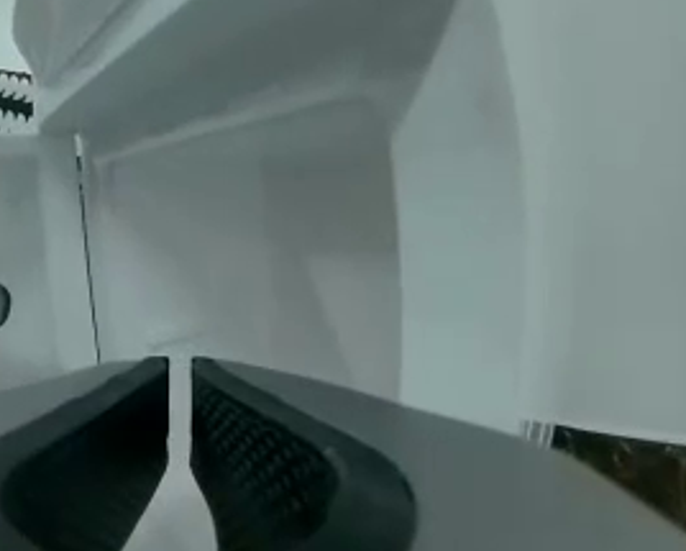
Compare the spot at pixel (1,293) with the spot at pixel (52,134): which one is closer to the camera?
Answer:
the spot at pixel (1,293)
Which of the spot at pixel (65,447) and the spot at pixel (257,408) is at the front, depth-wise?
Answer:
the spot at pixel (65,447)
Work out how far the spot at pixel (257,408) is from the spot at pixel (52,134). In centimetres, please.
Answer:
roughly 26 cm
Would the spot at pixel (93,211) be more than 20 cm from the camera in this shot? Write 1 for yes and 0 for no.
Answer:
1
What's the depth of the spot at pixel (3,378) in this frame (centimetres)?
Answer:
roughly 22 cm
